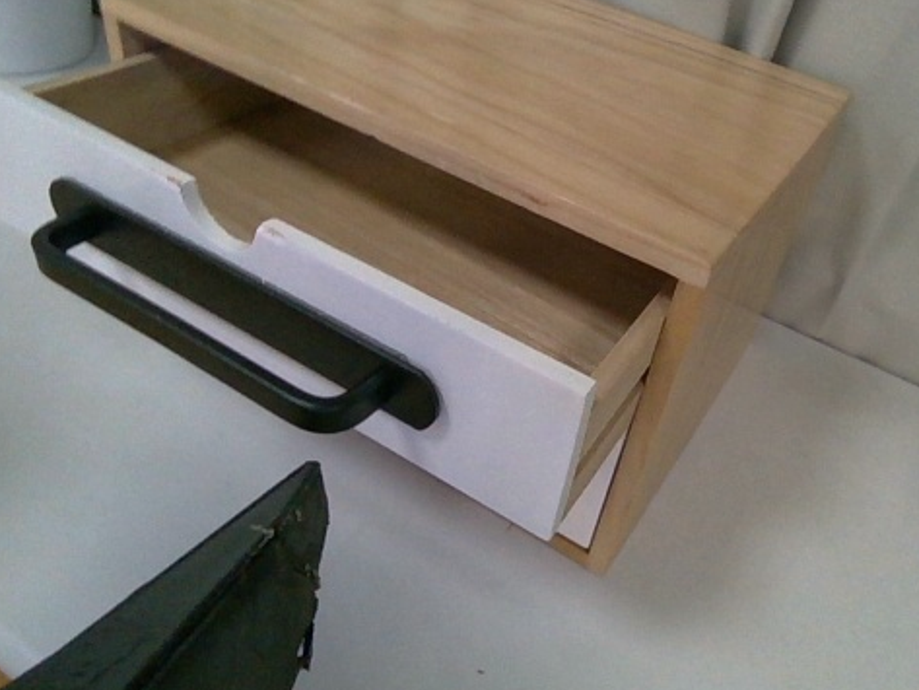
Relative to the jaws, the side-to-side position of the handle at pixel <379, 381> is 3.0 inches to the left.
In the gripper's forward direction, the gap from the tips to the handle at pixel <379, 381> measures 5.9 inches.
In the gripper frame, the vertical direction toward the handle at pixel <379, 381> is down.
